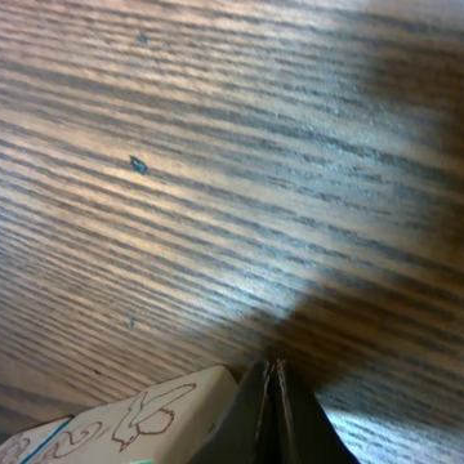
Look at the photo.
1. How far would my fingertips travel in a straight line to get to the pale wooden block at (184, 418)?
about 2.0 centimetres
